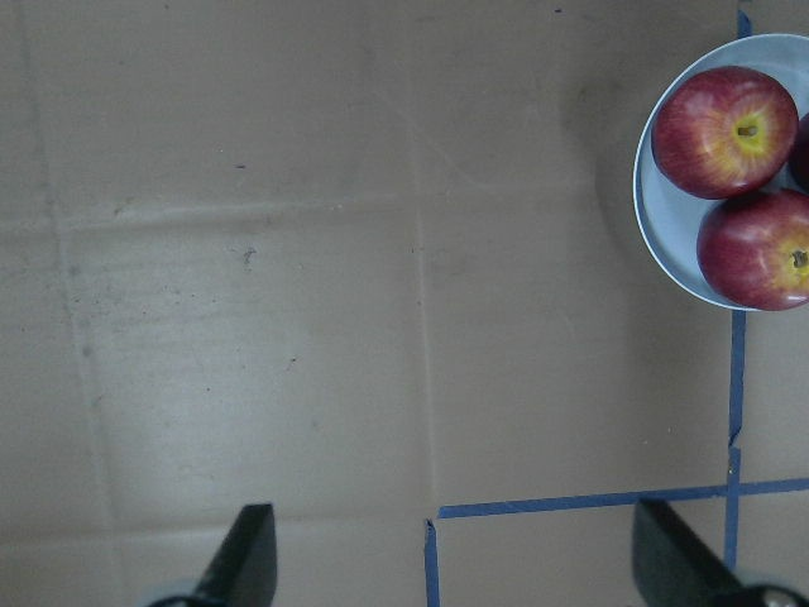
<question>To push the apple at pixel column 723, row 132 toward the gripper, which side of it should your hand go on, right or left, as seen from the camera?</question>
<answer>Right.</answer>
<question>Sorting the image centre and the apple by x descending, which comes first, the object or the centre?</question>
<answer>The object.</answer>
